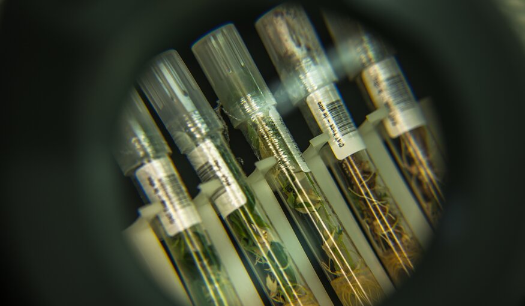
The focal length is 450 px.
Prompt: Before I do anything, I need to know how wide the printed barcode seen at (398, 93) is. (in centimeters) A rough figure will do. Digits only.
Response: 1

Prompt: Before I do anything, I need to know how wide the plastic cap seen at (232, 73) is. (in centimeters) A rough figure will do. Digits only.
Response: 2

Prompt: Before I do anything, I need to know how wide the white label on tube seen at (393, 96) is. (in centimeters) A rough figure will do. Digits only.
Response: 2

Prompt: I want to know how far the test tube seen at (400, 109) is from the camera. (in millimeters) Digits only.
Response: 206

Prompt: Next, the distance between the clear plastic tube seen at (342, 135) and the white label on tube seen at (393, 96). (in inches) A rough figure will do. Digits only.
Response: 1

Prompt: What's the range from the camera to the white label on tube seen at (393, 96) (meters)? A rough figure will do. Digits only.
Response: 0.21

